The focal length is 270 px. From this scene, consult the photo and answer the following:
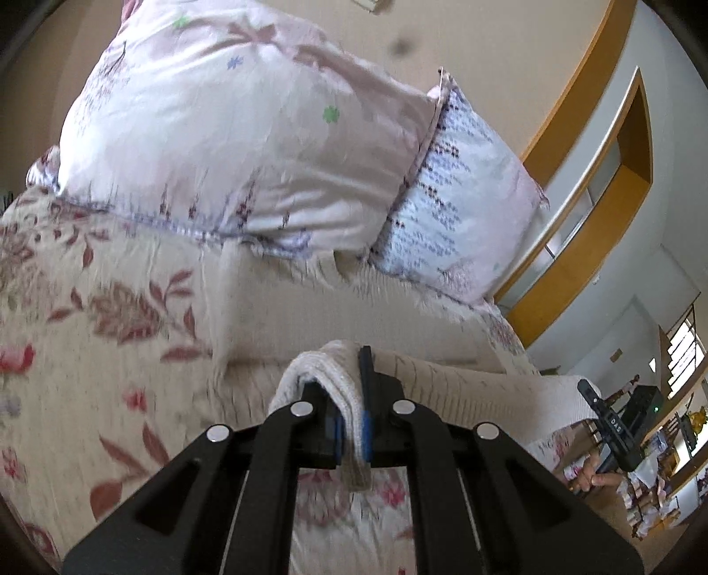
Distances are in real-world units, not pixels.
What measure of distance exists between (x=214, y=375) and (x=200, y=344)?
0.034 m

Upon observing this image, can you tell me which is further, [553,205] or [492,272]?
[553,205]

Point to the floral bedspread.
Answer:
(111, 310)

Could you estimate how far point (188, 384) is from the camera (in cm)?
17.8

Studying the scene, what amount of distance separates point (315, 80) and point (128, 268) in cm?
29.5

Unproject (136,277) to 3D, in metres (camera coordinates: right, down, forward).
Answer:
(-0.222, -0.013, 0.214)

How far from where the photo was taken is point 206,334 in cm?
22.4

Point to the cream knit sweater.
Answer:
[443, 376]

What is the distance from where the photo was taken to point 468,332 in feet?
1.710

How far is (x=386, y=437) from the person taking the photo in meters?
0.069

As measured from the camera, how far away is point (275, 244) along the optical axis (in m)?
0.374

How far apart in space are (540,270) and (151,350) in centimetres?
199.5

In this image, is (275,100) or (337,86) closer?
(275,100)

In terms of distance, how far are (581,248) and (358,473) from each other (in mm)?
1963

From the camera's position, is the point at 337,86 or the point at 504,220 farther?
the point at 504,220

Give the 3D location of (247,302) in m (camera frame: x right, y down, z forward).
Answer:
(-0.110, 0.013, 0.270)

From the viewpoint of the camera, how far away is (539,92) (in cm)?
42.3

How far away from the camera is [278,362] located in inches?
9.33

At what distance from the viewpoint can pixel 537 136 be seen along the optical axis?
1.661ft
